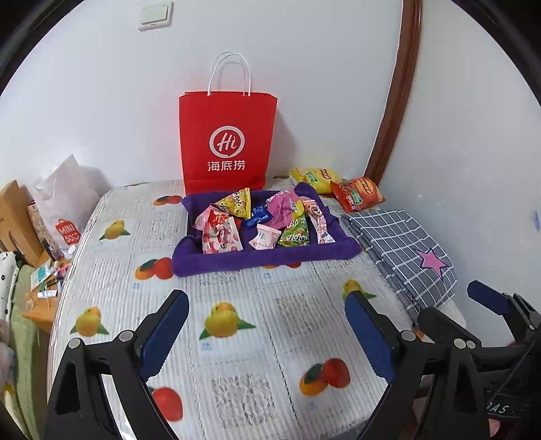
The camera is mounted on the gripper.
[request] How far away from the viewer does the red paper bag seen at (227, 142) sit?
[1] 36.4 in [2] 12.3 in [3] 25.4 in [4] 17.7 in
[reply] [4] 17.7 in
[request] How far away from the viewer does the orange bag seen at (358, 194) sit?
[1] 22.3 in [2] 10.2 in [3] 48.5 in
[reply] [1] 22.3 in
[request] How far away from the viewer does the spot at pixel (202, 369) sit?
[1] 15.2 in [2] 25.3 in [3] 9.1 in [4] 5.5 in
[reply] [3] 9.1 in
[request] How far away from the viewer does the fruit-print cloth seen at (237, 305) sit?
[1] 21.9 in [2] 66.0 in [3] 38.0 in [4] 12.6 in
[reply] [4] 12.6 in
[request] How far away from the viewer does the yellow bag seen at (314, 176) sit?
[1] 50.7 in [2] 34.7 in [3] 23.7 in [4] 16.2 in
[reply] [3] 23.7 in
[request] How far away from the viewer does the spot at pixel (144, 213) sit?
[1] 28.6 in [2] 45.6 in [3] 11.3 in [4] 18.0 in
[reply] [4] 18.0 in
